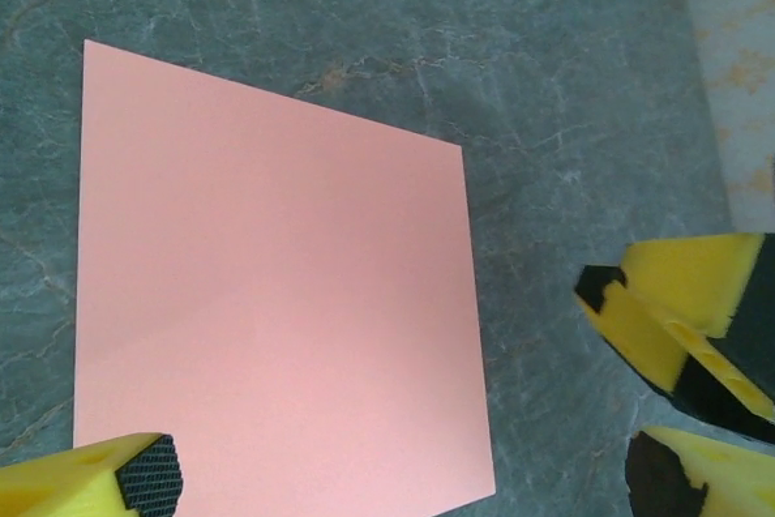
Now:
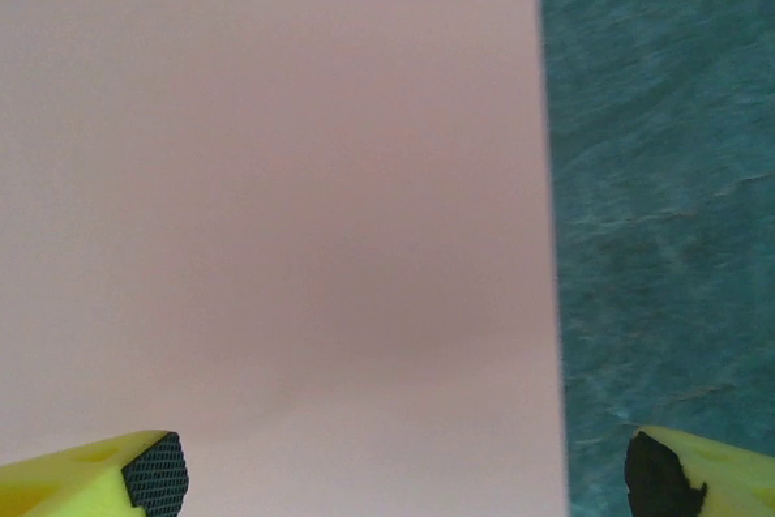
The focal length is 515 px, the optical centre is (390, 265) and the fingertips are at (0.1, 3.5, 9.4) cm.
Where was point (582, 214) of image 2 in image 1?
[482, 244]
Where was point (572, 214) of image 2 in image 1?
[478, 243]
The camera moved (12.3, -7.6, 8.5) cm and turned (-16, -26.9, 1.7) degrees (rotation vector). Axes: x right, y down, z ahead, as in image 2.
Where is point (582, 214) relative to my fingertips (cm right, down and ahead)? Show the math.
Match in image 1: (482, 244)
Lens distortion: small
Corrected for the turn = (482, 244) rotated by (16, 26.9, -1.7) degrees = (793, 59)
Disparity in x = 793 - 582 = 211 px
Pixels from centre = 793 - 390 = 403 px
Depth = (focal length × move right - pixels from centre × move ahead) / disparity = (515 × 12.3 - 403 × 8.5) / 211 = (6334.5 - 3425.5) / 211 = 2909 / 211 = 13.8 cm
Right of the camera = (x - centre x) × depth / focal length = (582 - 390) × 13.8 / 515 = 5.1 cm
Down from the camera = (y - centre y) × depth / focal length = (214 - 265) × 13.8 / 515 = -1.4 cm
Offset = (right, down, depth) - fingertips = (5.1, -1.4, 13.8) - (0.1, 3.5, 9.4) = (5.0, -4.9, 4.4) cm
Is that point where the fingertips would close? no
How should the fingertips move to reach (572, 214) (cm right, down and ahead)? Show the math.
Match in image 1: (478, 243)
Lens distortion: small
Corrected for the turn = (478, 243) rotated by (16, 26.9, -1.7) degrees = (787, 59)
Disparity in x = 787 - 572 = 215 px
Pixels from centre = 787 - 390 = 397 px
Depth = (focal length × move right - pixels from centre × move ahead) / disparity = (515 × 12.3 - 397 × 8.5) / 215 = (6334.5 - 3374.5) / 215 = 2960 / 215 = 13.8 cm
Right of the camera = (x - centre x) × depth / focal length = (572 - 390) × 13.8 / 515 = 4.9 cm
Down from the camera = (y - centre y) × depth / focal length = (214 - 265) × 13.8 / 515 = -1.4 cm
Offset = (right, down, depth) - fingertips = (4.9, -1.4, 13.8) - (0.1, 3.5, 9.4) = (4.8, -4.9, 4.4) cm
Is that point where the fingertips would close? no
